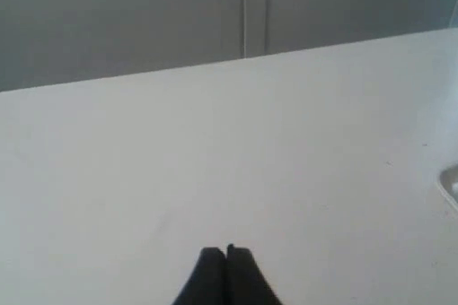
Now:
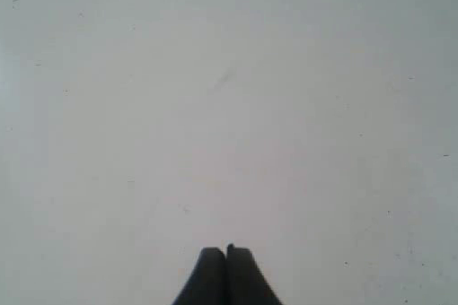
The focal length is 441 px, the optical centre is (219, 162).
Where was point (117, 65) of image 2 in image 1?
[65, 220]
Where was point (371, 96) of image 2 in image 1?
[292, 233]
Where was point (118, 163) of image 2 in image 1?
out of view
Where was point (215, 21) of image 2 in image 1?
[151, 148]
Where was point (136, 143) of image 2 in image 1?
out of view
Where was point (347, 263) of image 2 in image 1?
out of view
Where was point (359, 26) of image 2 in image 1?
[280, 142]
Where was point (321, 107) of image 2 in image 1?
hidden
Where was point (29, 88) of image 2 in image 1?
out of view
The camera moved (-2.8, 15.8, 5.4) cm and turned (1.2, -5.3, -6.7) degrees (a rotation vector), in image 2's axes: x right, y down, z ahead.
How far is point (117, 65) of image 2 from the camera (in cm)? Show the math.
Match in image 1: (65, 220)
Lens distortion: small
With the camera's turn undone = (65, 220) rotated by (-1.2, 5.3, 6.7) degrees = (103, 212)
Shift in y = 212 − 65 = 147 px
Pixels from centre = 212 − 162 = 50 px
Depth = (focal length × move down − pixels from centre × move ahead) / shift = (441 × 15.8 − 50 × 5.4) / 147 = (6967.8 − 270) / 147 = 6697.8 / 147 = 45.6 cm
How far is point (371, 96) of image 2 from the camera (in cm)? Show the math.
Match in image 1: (292, 233)
Lens distortion: small
With the camera's turn undone = (292, 233) rotated by (-1.2, 5.3, 6.7) degrees = (325, 255)
Shift in y = 255 − 96 = 159 px
Pixels from centre = 255 − 162 = 93 px
Depth = (focal length × move down − pixels from centre × move ahead) / shift = (441 × 15.8 − 93 × 5.4) / 159 = (6967.8 − 502.2) / 159 = 6465.6 / 159 = 40.7 cm
